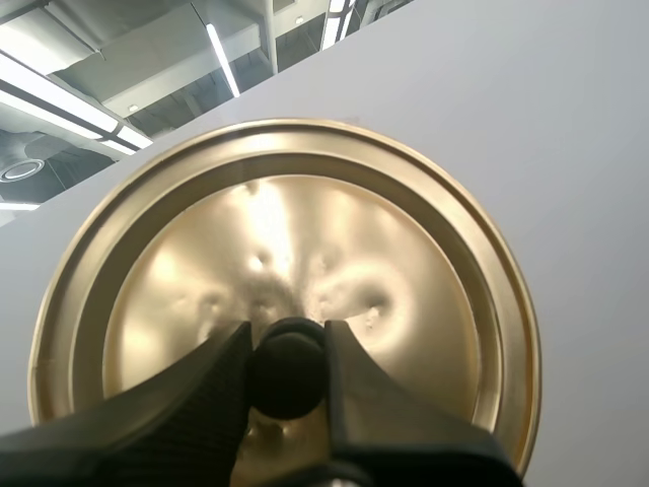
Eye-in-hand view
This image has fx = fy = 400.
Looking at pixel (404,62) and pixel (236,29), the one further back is pixel (236,29).
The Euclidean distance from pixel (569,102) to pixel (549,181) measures 93 millimeters.
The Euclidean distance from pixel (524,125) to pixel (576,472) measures 360 millimeters.
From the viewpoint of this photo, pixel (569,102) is 421 millimeters away.
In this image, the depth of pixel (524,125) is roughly 417 millimeters.
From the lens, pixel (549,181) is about 405 millimeters away.
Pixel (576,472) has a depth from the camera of 396 millimeters.
